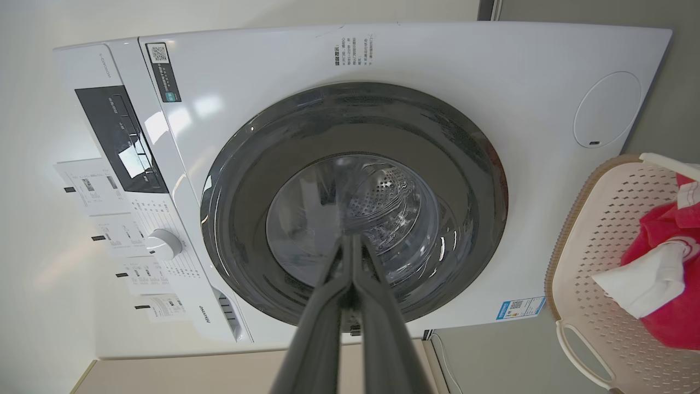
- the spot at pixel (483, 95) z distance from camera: 35.9 cm
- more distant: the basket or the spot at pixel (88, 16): the spot at pixel (88, 16)
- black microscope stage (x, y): not in frame
